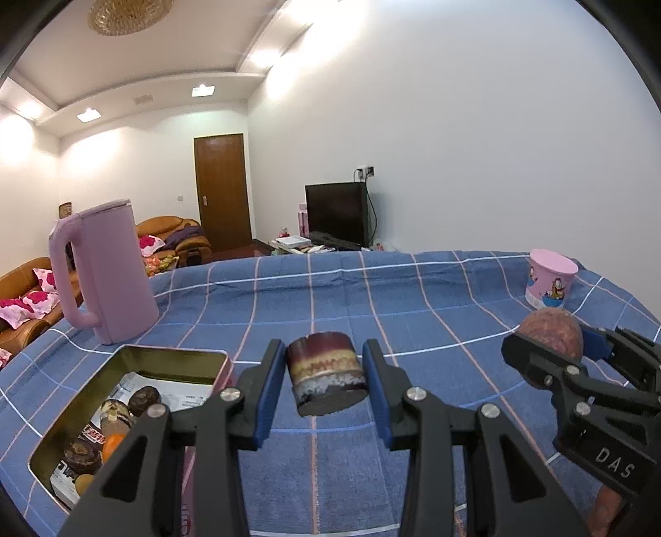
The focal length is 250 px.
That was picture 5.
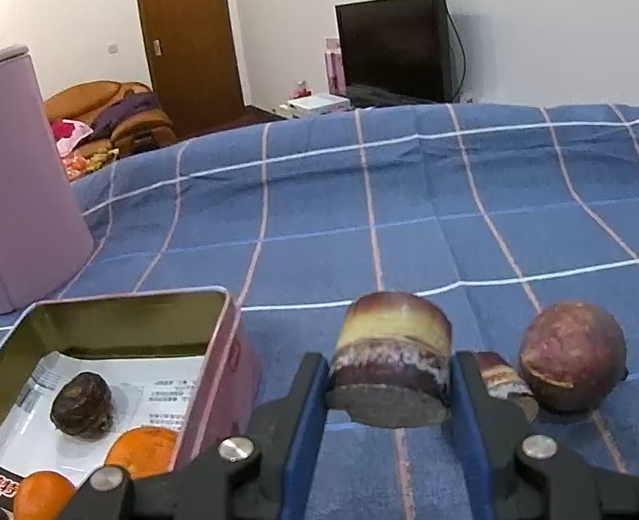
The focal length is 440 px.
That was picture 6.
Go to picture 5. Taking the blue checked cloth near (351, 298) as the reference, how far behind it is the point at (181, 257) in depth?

About 239.7 cm further away.

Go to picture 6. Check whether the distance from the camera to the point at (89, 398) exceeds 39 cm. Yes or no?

No

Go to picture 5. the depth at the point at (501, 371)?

20.8 cm, roughly.

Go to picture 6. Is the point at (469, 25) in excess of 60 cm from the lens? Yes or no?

Yes

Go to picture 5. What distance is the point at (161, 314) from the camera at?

I'd say 38.6 cm.

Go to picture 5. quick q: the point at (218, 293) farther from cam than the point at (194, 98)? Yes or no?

No

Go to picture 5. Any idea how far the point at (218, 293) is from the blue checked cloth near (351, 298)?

Somewhere around 22.1 cm.

